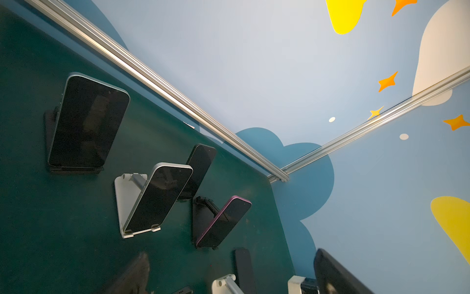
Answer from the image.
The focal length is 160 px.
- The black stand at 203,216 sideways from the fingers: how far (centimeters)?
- My estimate is 7.3 centimeters left.
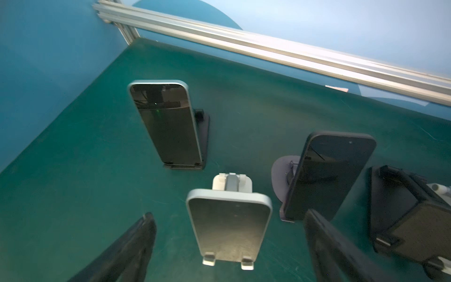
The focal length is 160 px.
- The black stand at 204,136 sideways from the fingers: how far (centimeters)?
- My estimate is 4.1 centimeters left.
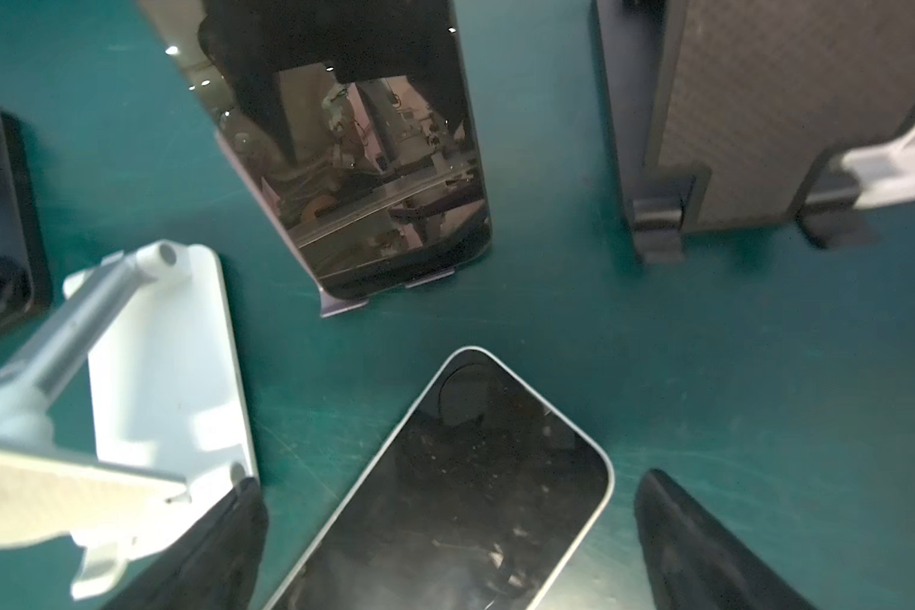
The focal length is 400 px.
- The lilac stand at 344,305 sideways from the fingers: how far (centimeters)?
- My estimate is 4.0 centimeters left.
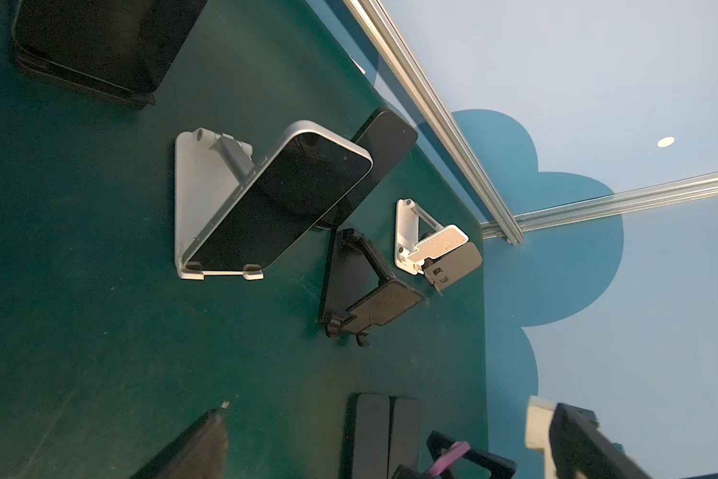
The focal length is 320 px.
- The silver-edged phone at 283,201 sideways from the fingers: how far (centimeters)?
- My estimate is 6.9 centimeters left.
